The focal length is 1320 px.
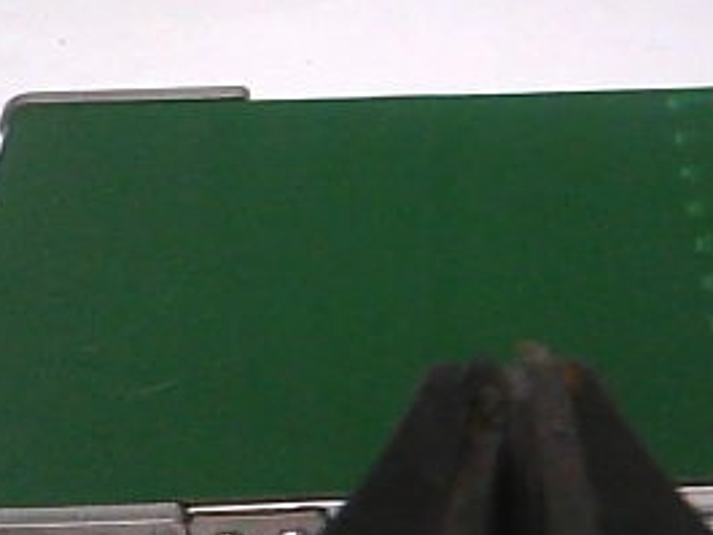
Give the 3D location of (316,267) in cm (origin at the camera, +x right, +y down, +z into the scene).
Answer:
(-1.1, 0.0, 38.6)

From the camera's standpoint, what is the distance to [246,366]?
1.193 ft

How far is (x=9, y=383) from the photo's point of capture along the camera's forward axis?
367 millimetres

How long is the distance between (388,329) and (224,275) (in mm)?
52

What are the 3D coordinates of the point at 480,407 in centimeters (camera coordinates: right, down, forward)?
(1.0, 1.1, 10.4)

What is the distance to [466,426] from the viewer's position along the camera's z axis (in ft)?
0.329

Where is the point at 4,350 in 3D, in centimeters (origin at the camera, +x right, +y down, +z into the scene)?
(-9.4, 2.2, 37.4)

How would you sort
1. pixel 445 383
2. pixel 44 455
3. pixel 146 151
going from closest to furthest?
1. pixel 445 383
2. pixel 44 455
3. pixel 146 151

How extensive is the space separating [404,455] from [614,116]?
13.26 inches

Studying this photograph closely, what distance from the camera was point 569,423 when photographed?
99mm

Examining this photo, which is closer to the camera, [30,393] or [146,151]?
[30,393]

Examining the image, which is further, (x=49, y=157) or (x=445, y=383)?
(x=49, y=157)

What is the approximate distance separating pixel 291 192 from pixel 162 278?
0.048 metres

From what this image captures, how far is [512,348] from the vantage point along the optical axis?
1.177 feet

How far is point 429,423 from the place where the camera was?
0.101m

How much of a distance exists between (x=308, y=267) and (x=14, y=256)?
0.085m

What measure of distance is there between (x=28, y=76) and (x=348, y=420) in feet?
0.904

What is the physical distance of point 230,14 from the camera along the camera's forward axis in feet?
1.895

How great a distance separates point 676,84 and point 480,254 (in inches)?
7.35

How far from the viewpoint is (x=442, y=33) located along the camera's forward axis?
0.559 meters

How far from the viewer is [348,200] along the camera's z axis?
40.3cm

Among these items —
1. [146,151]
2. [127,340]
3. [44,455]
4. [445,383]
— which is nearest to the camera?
[445,383]

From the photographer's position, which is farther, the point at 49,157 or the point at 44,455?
the point at 49,157
